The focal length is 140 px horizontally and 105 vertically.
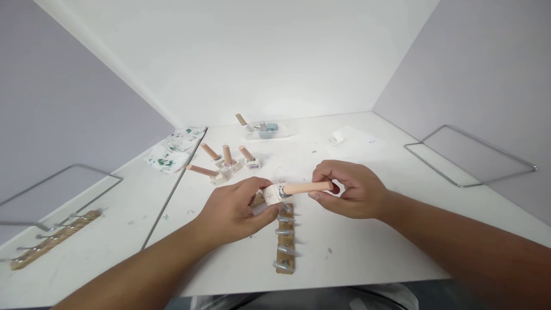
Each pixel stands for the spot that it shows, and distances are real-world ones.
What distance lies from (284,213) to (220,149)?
0.928 ft

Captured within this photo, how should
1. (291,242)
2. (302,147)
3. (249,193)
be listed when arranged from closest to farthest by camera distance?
(249,193), (291,242), (302,147)

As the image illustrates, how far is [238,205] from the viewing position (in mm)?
152

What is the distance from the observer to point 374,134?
376mm

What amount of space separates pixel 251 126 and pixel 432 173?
46.9 centimetres

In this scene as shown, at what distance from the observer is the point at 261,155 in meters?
0.355

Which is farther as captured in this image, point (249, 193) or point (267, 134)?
point (267, 134)

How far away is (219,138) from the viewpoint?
0.426m

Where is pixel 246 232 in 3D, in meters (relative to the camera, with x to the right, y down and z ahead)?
(-0.037, 0.117, 0.155)

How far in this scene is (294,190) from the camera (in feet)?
0.541

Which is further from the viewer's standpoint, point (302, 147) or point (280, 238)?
point (302, 147)

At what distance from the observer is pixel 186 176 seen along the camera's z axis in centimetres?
32.7

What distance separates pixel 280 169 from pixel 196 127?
36.6cm

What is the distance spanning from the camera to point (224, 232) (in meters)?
0.152

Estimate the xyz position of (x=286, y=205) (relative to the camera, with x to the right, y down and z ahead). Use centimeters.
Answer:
(1.3, 11.3, 22.5)

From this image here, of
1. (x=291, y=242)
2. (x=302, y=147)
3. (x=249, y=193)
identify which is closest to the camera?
(x=249, y=193)

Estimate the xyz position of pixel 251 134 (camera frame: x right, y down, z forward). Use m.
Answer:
(-0.087, -0.083, 0.430)

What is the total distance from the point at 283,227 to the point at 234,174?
0.175 meters

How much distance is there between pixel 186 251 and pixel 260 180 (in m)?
0.128

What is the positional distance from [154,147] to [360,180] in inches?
18.94

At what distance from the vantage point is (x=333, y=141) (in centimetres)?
37.4

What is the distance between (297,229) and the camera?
0.223m

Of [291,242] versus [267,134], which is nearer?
[291,242]
